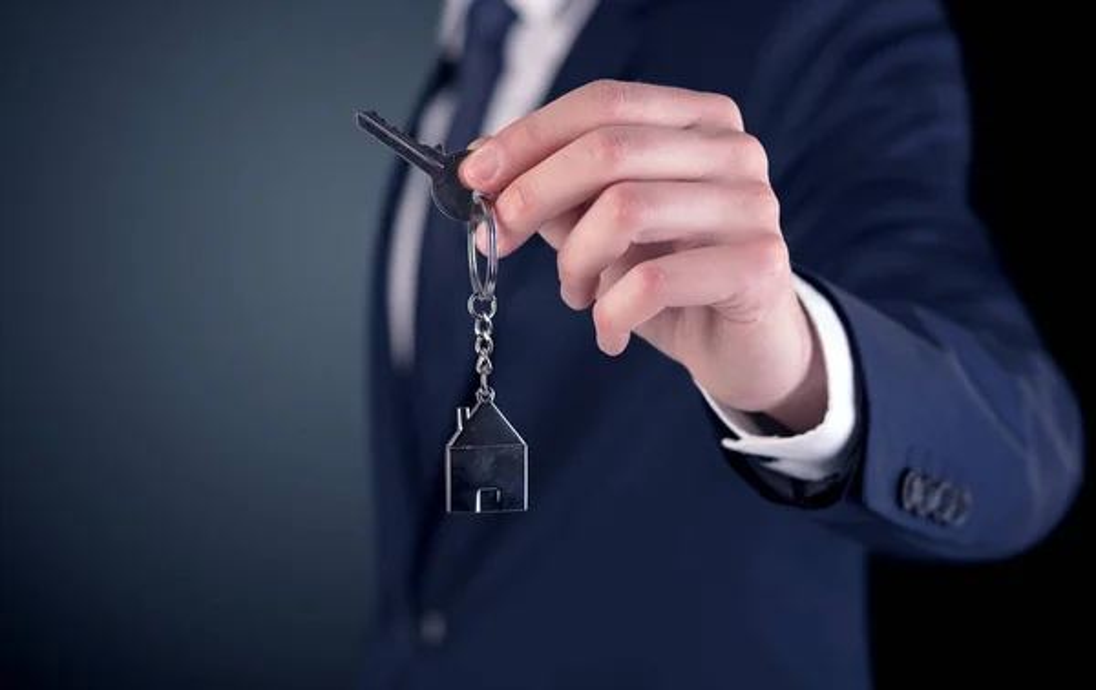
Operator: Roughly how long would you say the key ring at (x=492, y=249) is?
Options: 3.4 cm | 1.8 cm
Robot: 3.4 cm
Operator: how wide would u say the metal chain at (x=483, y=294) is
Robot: 0.9 cm.
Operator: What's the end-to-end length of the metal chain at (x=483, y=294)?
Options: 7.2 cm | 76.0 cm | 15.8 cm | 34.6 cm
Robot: 7.2 cm
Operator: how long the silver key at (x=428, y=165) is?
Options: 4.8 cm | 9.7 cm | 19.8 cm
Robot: 4.8 cm
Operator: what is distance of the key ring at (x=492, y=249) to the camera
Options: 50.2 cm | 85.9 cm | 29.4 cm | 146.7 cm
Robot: 50.2 cm
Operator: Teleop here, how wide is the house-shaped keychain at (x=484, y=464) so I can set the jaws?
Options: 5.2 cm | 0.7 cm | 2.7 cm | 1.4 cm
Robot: 2.7 cm
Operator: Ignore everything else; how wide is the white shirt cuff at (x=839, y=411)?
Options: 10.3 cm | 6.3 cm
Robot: 6.3 cm
